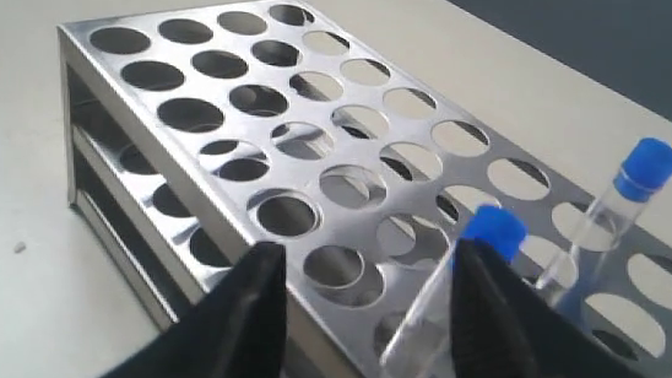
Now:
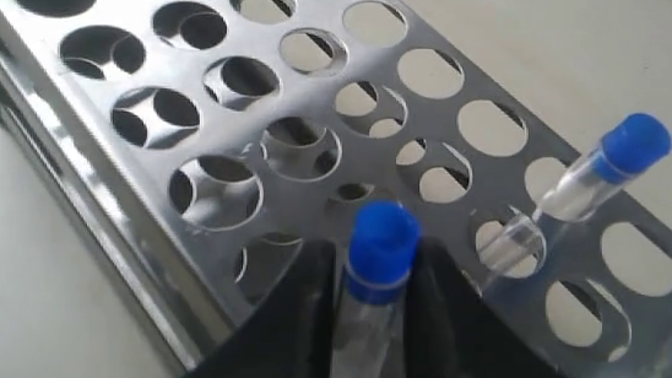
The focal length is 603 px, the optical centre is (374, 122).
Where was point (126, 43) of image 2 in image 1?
[208, 112]
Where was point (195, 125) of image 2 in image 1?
[265, 170]
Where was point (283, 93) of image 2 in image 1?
[337, 148]
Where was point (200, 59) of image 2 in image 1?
[268, 122]
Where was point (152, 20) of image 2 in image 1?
[229, 95]
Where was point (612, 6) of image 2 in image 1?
[620, 127]
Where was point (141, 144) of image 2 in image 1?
[224, 177]
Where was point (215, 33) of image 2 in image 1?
[279, 107]
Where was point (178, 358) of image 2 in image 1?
out of view
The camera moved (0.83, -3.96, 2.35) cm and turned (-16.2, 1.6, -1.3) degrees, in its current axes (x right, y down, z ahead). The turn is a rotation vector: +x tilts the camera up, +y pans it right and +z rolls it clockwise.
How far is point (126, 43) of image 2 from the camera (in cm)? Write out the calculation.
In image 1: (208, 112)
Lens distortion: small
Without the rotation = (208, 112) rotated by (16.2, -1.6, 1.3) degrees = (184, -69)
Parallax in y = -69 - 43 = -112 px
Pixels from centre = -69 - 122 = -191 px
Depth = (focal length × move down - pixels from centre × move ahead) / parallax = (603 × (-3.96) - (-191) × 2.35) / (-112) = (-2387.88 - (-448.85)) / (-112) = -1939.03 / (-112) = 17.3 cm
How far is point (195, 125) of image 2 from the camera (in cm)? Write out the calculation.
In image 1: (265, 170)
Lens distortion: small
Without the rotation = (265, 170) rotated by (16.2, -1.6, 1.3) degrees = (246, -5)
Parallax in y = -5 - 125 = -130 px
Pixels from centre = -5 - 122 = -127 px
Depth = (focal length × move down - pixels from centre × move ahead) / parallax = (603 × (-3.96) - (-127) × 2.35) / (-130) = (-2387.88 - (-298.45)) / (-130) = -2089.43 / (-130) = 16.1 cm
